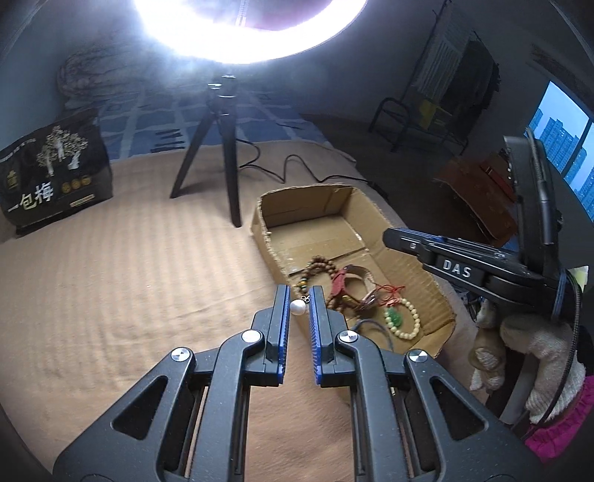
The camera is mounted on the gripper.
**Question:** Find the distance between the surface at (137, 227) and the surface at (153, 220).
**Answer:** Roughly 0.026 m

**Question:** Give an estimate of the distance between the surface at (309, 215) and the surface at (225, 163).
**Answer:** Roughly 0.147 m

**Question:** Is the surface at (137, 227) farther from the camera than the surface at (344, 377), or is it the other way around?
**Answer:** The surface at (137, 227)

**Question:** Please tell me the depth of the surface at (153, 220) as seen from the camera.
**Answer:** Roughly 0.283 m

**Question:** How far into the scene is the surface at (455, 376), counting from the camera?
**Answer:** Roughly 0.232 m

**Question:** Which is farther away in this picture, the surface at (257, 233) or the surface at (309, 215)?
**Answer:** The surface at (309, 215)

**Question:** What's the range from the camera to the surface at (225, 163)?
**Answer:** Roughly 0.281 m

